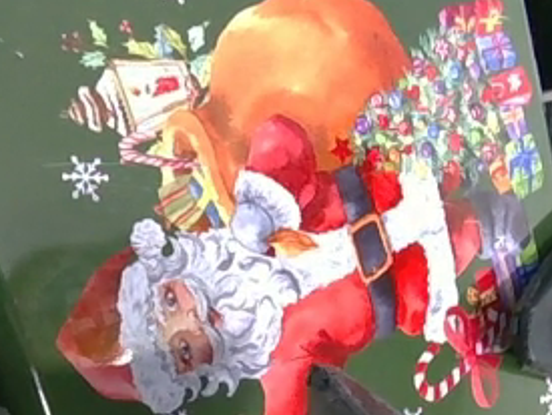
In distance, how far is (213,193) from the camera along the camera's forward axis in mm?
161

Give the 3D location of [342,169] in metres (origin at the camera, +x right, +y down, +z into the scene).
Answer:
(0.014, -0.008, 0.183)

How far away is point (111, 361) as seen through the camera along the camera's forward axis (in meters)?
0.142

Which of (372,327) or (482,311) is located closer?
(372,327)

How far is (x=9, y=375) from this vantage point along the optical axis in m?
0.133

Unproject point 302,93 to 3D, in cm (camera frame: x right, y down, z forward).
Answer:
(0.5, -2.5, 17.8)

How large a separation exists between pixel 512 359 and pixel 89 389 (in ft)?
0.411

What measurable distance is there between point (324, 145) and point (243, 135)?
2.2 centimetres

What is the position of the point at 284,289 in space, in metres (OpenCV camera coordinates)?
(0.001, 0.018, 0.168)

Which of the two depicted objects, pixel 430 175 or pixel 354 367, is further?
pixel 430 175

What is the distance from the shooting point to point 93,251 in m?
0.143

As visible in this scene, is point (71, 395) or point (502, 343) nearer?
point (71, 395)

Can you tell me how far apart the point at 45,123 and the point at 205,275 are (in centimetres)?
4.3

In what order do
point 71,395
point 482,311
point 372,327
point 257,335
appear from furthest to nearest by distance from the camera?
point 482,311, point 372,327, point 257,335, point 71,395

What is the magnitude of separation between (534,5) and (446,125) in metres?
0.126

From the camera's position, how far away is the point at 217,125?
16.4 centimetres

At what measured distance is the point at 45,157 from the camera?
0.456 ft

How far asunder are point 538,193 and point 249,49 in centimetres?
10.3

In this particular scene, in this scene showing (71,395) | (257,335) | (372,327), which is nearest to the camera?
(71,395)

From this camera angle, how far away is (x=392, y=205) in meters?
0.191

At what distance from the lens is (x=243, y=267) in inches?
6.39

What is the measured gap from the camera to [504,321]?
0.217m

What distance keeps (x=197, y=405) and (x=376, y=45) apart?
9.5cm
